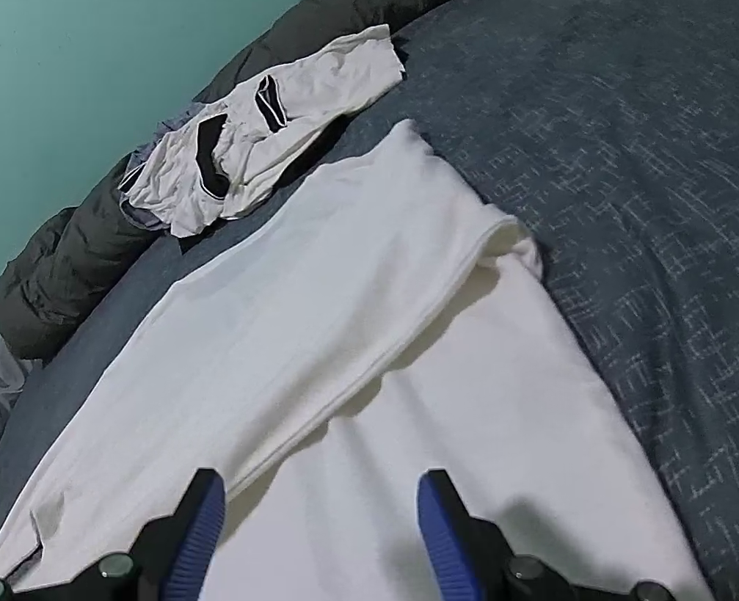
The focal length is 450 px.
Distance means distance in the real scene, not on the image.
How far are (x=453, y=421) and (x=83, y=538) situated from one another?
32.0 centimetres

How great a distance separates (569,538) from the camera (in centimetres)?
11.1

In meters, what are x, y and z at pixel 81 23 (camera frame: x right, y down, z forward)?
(-0.681, -0.742, 0.807)

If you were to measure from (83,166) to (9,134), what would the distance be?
278 mm

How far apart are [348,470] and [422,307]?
0.08 m

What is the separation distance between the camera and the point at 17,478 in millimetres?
543

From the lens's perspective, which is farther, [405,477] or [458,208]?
[458,208]

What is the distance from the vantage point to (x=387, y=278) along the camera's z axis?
249 mm

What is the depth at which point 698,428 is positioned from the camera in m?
0.11

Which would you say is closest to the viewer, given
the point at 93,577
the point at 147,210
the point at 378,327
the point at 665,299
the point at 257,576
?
the point at 93,577

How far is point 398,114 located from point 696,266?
36.0cm

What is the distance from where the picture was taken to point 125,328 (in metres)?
0.59

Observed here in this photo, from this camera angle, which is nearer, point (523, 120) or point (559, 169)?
point (559, 169)

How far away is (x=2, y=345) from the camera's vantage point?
1057mm

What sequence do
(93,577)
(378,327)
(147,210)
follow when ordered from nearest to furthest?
(93,577) < (378,327) < (147,210)

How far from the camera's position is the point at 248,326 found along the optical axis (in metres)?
0.32

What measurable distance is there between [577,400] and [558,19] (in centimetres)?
42.5

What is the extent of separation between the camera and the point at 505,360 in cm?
17.1

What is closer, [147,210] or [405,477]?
[405,477]

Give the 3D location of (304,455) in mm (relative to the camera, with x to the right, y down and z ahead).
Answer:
(-30, 72, 201)

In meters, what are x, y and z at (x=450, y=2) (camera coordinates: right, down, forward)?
(0.145, -0.493, 0.617)

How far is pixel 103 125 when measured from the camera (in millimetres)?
978

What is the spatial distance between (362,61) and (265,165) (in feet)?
0.76
